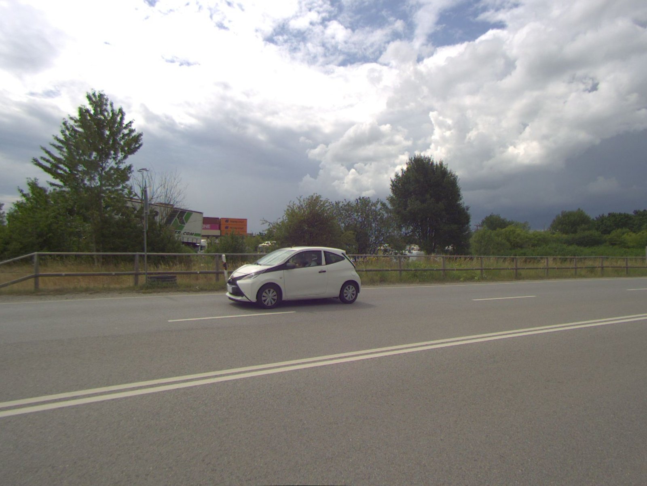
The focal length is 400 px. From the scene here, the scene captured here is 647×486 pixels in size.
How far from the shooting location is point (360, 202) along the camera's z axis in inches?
1167

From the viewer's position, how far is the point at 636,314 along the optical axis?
9694mm

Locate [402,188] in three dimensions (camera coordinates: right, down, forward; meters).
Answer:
(9.59, -6.32, 49.12)

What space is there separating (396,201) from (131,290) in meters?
40.4

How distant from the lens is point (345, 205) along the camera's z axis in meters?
30.2

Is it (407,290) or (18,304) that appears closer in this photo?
(18,304)

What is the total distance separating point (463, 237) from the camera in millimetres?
50014

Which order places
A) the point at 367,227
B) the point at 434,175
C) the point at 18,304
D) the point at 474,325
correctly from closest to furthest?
the point at 474,325 → the point at 18,304 → the point at 367,227 → the point at 434,175

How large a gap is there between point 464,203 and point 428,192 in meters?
5.15

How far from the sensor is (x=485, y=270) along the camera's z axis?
21491 mm

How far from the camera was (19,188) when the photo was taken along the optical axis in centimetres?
2077

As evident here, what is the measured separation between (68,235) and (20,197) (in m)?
3.27

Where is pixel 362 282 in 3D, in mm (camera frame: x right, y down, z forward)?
(1060, 1021, 10871)

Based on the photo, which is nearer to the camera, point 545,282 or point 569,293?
point 569,293

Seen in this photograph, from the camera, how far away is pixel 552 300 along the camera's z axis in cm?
1172

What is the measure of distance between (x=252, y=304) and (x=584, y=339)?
662 cm

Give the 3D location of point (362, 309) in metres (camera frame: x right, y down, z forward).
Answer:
(0.89, 1.47, 9.22)

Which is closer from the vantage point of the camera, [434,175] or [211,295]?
[211,295]

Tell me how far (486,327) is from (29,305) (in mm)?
9608

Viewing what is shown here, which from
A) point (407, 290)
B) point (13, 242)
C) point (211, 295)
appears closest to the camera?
point (211, 295)

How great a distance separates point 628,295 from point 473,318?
27.3ft

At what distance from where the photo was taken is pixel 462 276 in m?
18.6

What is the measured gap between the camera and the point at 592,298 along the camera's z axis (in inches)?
489
